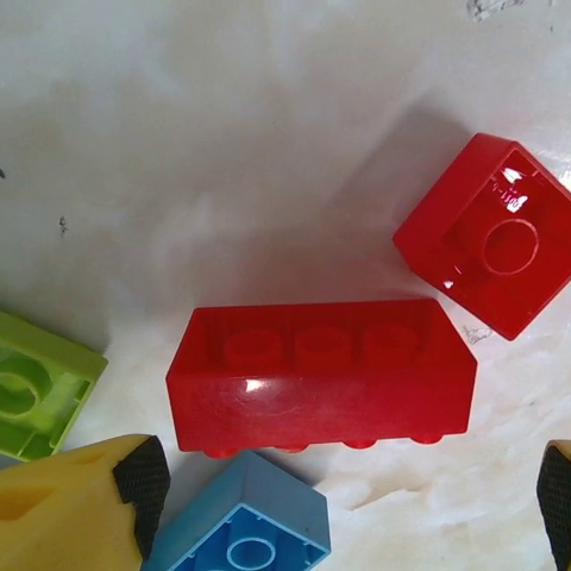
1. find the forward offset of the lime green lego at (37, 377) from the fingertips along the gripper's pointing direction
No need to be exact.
Approximately 0.02 m.
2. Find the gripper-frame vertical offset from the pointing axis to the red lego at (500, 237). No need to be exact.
0.04 m up.
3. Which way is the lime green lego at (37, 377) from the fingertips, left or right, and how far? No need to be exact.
0.07 m left.
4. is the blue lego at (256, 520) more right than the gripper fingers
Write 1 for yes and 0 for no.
0
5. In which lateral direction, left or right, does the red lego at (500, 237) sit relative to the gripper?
Right.
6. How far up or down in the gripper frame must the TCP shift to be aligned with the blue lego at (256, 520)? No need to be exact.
0.04 m down.
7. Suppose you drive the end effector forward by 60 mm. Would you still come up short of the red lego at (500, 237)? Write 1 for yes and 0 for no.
0
